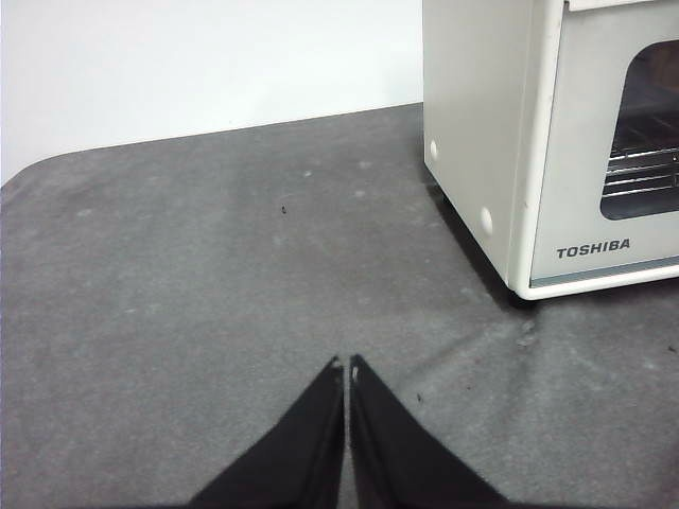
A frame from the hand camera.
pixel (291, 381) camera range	0.281 metres.
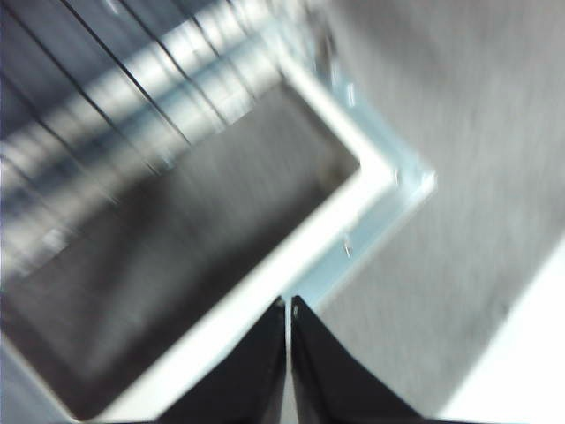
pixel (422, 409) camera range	0.282 metres.
